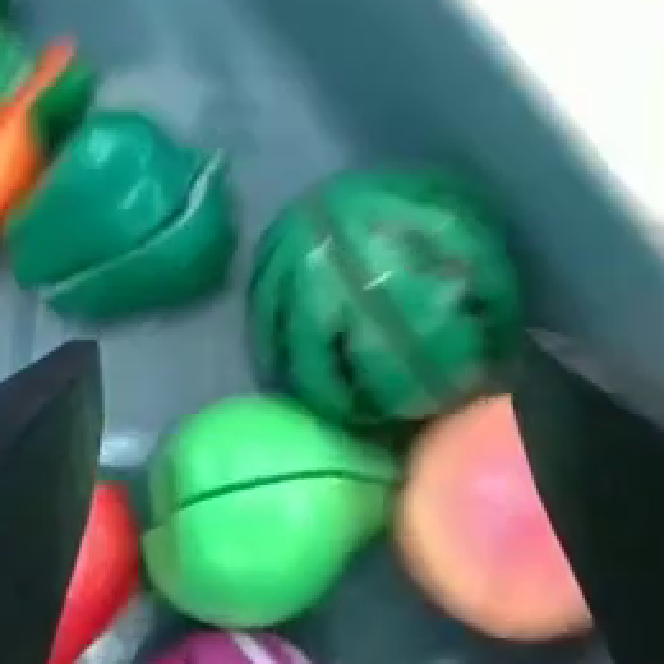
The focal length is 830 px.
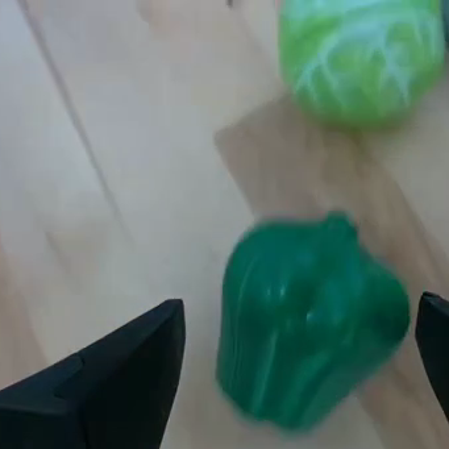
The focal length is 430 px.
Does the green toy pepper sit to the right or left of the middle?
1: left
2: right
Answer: 2
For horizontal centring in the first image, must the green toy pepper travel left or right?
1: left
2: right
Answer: 2
